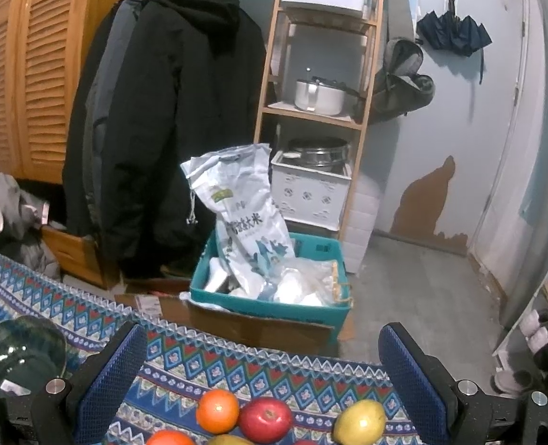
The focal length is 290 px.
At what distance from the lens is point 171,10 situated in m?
0.552

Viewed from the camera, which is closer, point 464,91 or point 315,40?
point 315,40

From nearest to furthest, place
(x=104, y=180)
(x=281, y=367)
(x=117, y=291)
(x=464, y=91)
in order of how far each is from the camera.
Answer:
(x=281, y=367) < (x=104, y=180) < (x=117, y=291) < (x=464, y=91)

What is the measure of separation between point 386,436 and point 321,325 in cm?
29.9

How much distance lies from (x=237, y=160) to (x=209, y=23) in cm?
39.3

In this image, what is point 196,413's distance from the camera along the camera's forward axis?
1.032 ft

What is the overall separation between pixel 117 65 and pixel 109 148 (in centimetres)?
21.2

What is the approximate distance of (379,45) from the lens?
656 mm

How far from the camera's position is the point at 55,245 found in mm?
923

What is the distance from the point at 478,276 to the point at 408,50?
1361mm

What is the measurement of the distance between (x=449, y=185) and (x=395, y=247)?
0.494 m

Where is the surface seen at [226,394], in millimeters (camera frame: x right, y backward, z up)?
(-60, -330, -221)

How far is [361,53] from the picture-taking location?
0.890 metres

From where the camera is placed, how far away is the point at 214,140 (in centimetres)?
68.7

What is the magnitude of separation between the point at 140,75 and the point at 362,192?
876mm

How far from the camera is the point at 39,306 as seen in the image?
0.439 metres

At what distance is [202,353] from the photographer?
1.379 feet

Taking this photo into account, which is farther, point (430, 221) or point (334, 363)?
point (430, 221)

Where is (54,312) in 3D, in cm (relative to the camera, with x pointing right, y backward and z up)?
(-43.0, -43.8, -16.8)

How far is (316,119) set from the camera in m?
0.755

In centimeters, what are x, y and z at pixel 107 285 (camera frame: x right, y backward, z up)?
(-63.3, -97.1, -23.3)

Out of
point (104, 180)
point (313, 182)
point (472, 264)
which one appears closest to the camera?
point (104, 180)

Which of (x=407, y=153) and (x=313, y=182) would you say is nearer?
(x=313, y=182)
